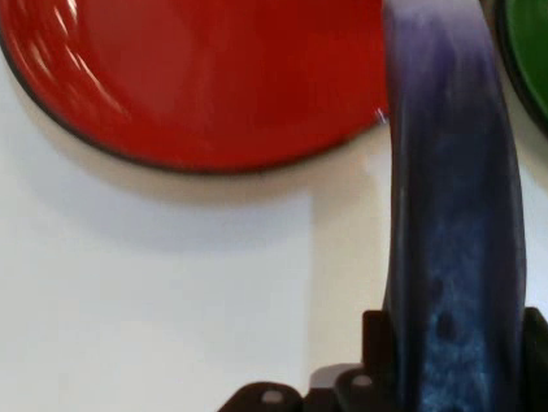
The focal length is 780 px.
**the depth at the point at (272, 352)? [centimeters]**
35.2 cm

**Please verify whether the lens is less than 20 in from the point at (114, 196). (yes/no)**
yes

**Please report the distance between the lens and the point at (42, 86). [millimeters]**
374 mm

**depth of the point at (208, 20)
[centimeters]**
40.7 cm

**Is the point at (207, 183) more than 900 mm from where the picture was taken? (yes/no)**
no

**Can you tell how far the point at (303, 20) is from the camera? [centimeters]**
39.9 cm

